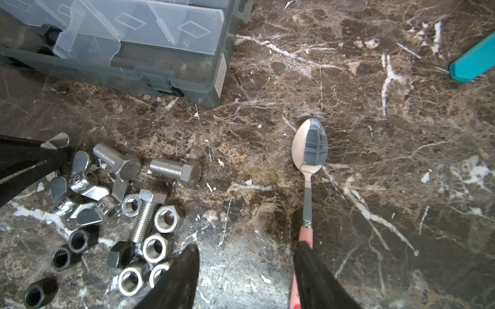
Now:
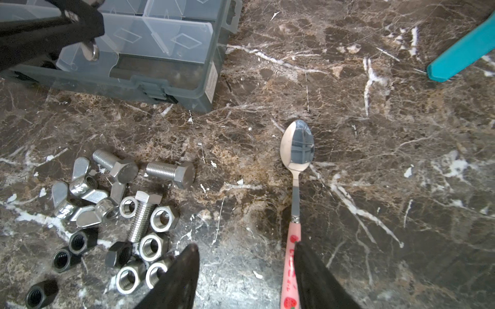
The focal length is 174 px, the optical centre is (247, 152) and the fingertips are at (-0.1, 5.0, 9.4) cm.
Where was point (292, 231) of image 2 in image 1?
[303, 236]
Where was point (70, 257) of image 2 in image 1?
[70, 255]
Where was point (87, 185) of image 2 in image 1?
[87, 181]
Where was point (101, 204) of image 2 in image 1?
[102, 202]
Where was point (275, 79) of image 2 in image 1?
[287, 74]
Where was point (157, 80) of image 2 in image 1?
[162, 71]
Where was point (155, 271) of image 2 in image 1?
[159, 272]
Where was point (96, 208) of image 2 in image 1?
[97, 205]
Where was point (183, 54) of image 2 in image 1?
[190, 44]
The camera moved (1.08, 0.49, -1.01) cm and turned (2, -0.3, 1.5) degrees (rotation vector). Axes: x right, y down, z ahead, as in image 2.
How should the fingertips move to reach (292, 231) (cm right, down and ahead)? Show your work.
In image 1: (303, 236)
Lens distortion: small
Corrected for the turn = (303, 236) rotated by (-2, 0.3, -1.5) degrees = (307, 242)
Parallax in x = 307 − 292 = 15 px
Pixels from centre = 307 − 247 = 60 px
Depth = (focal length × move right − pixels from centre × move ahead) ÷ parallax = (174 × 1.08 − 60 × (-1.01)) ÷ 15 = (187.92 − (-60.6)) ÷ 15 = 248.52 ÷ 15 = 16.6 cm
Right of the camera ≈ 4.2 cm
Down from the camera ≈ 7.0 cm
Offset = (right, down, depth) − fingertips = (4.2, 7.0, 16.6) − (-0.1, 5.0, 9.4) = (4.3, 2.0, 7.2) cm
Between the fingers? no
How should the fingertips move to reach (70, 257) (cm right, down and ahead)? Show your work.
In image 1: (70, 255)
Lens distortion: small
Corrected for the turn = (70, 255) rotated by (-2, 0.3, -1.5) degrees = (71, 268)
Parallax in y = 268 − 257 = 11 px
Pixels from centre = 268 − 152 = 116 px
Depth = (focal length × move down − pixels from centre × move ahead) ÷ parallax = (174 × 0.49 − 116 × (-1.01)) ÷ 11 = (85.26 − (-117.16)) ÷ 11 = 202.42 ÷ 11 = 18.4 cm
Right of the camera ≈ -18.8 cm
Down from the camera ≈ 10.4 cm
Offset = (right, down, depth) − fingertips = (-18.8, 10.4, 18.4) − (-0.1, 5.0, 9.4) = (-18.7, 5.4, 9.0) cm
Between the fingers? no
